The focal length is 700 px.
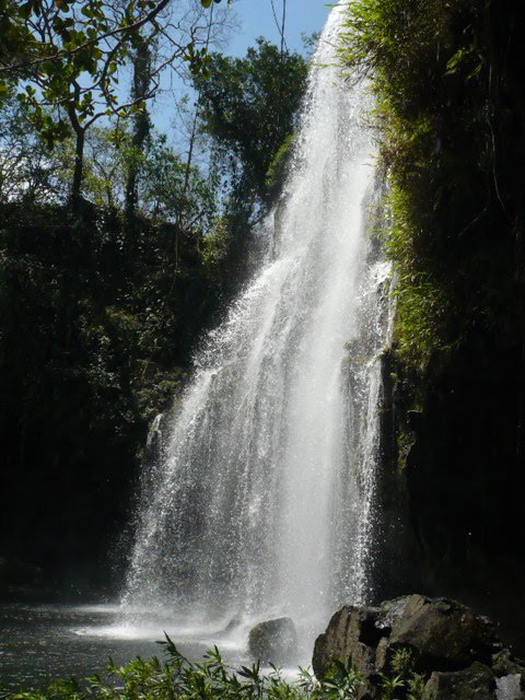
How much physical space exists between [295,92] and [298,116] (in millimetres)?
2576

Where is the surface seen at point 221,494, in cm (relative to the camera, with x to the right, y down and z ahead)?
(-82, 290, 1391)

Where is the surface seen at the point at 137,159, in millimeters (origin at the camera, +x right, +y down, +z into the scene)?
(-4235, -6454, 23531)

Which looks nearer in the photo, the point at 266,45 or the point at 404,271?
the point at 404,271

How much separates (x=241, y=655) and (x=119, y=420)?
8.56 meters

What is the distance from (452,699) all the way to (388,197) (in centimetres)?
682

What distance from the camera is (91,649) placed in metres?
9.43

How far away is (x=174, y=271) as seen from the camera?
71.1 ft

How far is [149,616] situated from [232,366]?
558 cm

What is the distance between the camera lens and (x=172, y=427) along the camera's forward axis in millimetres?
15703

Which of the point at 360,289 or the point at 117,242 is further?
the point at 117,242

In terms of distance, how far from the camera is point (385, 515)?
1005 centimetres

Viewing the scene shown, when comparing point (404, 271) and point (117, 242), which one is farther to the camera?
point (117, 242)

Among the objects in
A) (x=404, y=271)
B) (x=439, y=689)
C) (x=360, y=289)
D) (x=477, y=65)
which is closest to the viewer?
(x=439, y=689)

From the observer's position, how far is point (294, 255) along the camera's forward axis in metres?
18.3

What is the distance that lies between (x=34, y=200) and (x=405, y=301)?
54.4ft

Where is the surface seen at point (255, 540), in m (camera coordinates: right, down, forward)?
(-0.13, 3.40, 12.38)

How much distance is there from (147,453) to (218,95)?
1621 cm

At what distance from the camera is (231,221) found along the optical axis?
79.9ft

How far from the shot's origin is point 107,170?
30781 mm

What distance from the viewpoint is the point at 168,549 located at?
47.1ft

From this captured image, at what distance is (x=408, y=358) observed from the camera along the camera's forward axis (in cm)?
989

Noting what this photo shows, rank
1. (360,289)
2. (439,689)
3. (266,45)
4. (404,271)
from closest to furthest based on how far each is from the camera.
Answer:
(439,689) < (404,271) < (360,289) < (266,45)
